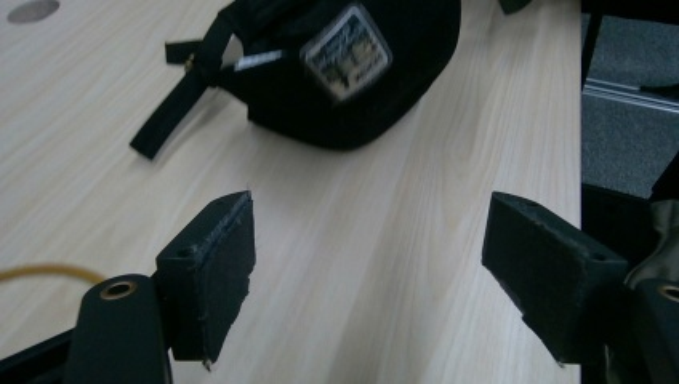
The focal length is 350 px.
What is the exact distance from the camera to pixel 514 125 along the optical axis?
0.24 meters

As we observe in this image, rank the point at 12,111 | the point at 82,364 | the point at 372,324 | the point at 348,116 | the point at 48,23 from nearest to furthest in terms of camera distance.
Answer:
1. the point at 82,364
2. the point at 372,324
3. the point at 348,116
4. the point at 12,111
5. the point at 48,23

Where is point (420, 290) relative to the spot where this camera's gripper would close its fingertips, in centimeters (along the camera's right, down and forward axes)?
(3.3, 4.4, 6.9)

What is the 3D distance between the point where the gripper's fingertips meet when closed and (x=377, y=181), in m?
0.11

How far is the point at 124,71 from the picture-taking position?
291 millimetres

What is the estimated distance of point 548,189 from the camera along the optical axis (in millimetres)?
214

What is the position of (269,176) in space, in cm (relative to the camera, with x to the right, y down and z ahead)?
(-4.5, -1.0, 22.6)

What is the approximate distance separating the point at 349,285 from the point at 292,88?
0.10 meters

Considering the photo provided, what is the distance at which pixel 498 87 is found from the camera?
0.26m

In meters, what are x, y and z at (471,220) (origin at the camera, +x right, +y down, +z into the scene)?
(0.077, 0.016, 0.204)

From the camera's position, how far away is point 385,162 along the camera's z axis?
0.751 ft

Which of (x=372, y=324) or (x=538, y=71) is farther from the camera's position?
(x=538, y=71)

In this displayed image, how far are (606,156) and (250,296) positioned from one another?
4.023 ft

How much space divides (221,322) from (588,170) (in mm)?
1217

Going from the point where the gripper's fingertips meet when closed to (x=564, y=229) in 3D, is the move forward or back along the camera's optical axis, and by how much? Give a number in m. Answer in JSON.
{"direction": "back", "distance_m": 0.037}

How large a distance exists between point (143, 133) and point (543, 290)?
9.21 inches

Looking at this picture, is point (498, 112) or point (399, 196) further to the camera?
point (498, 112)

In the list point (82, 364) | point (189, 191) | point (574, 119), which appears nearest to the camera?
point (82, 364)

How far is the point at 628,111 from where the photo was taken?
1.14 meters

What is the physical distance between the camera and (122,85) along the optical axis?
28.1cm

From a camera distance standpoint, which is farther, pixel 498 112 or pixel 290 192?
pixel 498 112

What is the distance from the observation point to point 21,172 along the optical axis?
0.24 meters

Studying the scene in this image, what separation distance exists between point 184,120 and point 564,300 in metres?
0.26

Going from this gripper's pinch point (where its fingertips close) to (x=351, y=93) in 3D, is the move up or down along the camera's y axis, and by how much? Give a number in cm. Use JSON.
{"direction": "up", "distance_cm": 5.4}

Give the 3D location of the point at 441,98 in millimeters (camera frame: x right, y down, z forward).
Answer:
(76, -70, 260)

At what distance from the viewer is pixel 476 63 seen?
0.920 feet

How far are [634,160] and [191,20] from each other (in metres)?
1.24
